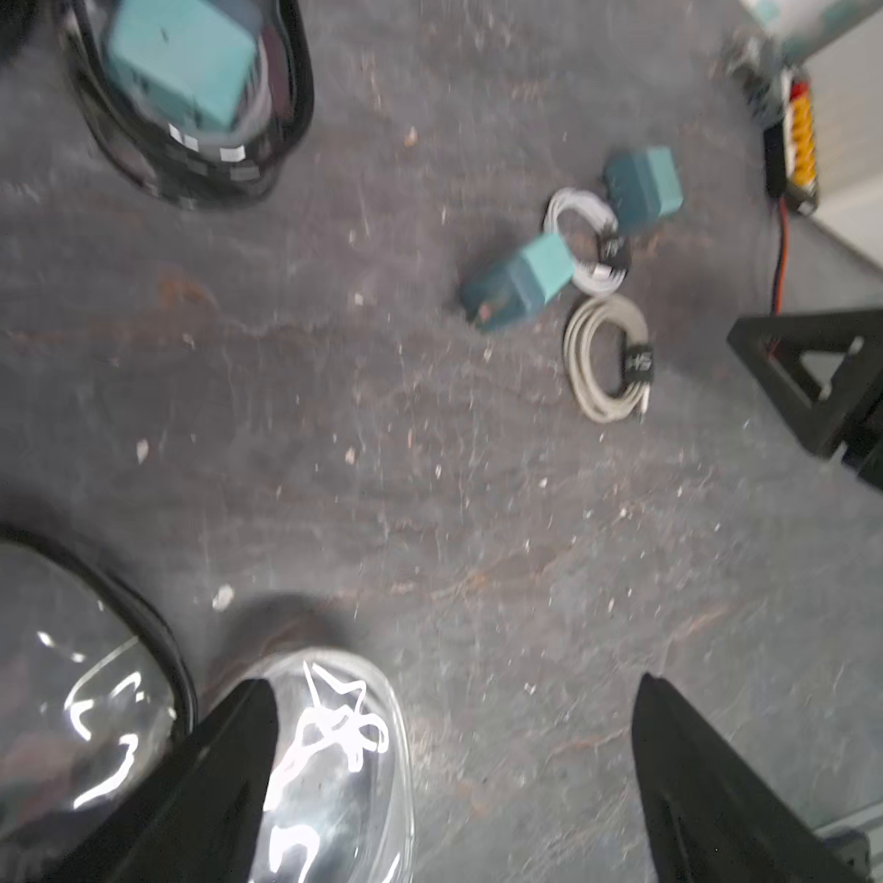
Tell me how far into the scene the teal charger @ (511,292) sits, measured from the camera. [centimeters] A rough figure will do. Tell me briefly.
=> The camera is separated from the teal charger @ (511,292) by 24 centimeters.
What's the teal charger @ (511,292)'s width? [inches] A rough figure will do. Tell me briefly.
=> To grasp the teal charger @ (511,292), the gripper must open about 1 inch.
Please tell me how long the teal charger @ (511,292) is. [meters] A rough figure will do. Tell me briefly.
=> The span of the teal charger @ (511,292) along its longest direction is 0.06 meters.
